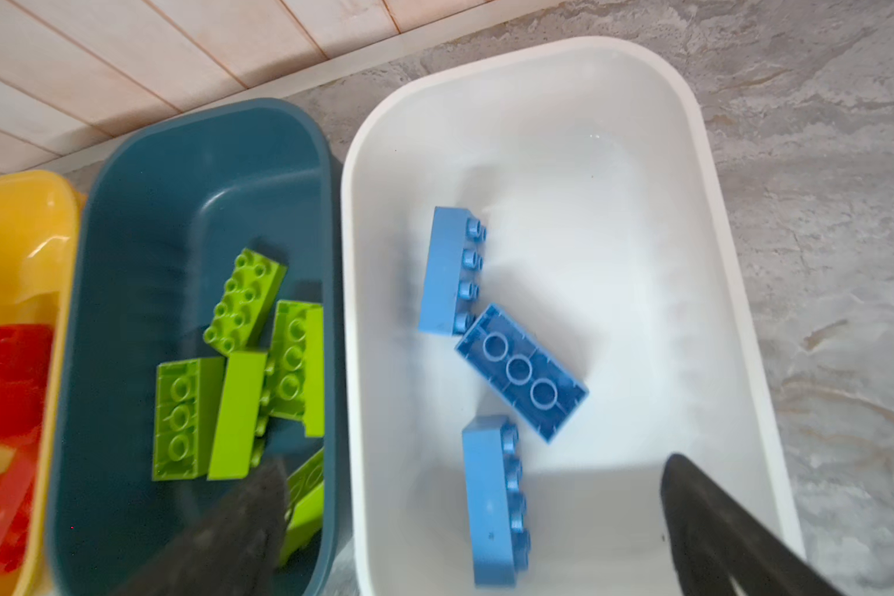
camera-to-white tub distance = 23.2 cm
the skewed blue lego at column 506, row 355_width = 3.2 cm
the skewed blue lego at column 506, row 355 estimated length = 6.3 cm
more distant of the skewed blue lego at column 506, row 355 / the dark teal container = The dark teal container
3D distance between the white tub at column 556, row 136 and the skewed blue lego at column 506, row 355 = 12.2 cm
